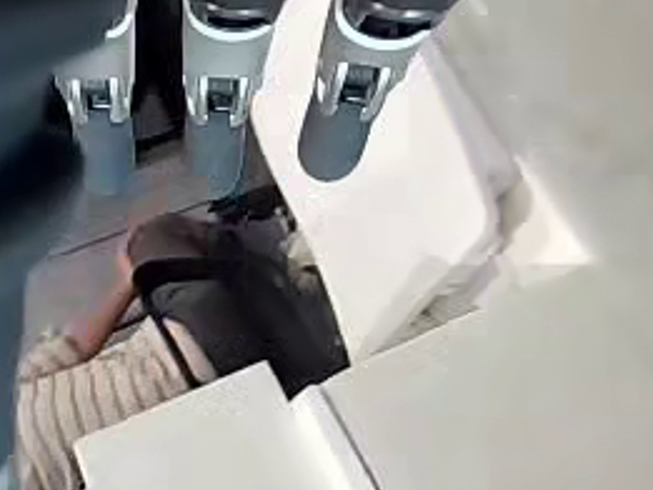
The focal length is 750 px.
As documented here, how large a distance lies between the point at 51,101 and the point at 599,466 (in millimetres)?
502

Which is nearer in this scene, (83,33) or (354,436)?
(83,33)

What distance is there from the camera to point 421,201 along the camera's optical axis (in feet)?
2.115

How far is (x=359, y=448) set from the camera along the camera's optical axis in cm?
47.4

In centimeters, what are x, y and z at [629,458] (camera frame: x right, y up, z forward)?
(18.9, -13.5, 50.7)

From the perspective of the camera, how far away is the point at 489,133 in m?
0.599

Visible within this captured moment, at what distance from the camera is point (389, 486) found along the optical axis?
18.39 inches

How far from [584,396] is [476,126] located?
21.3cm

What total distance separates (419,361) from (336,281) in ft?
1.037

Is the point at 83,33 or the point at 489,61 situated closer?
the point at 83,33

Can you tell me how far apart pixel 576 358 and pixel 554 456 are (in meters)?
0.071

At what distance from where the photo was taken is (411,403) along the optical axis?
1.620 feet

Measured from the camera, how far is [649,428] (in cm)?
52.0

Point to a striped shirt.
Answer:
(103, 393)

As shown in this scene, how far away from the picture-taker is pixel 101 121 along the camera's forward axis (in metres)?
0.150

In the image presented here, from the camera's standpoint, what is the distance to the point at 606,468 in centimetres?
50.1

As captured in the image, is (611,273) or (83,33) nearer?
(83,33)

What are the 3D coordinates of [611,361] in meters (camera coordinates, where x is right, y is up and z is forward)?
(0.189, -0.078, 0.538)
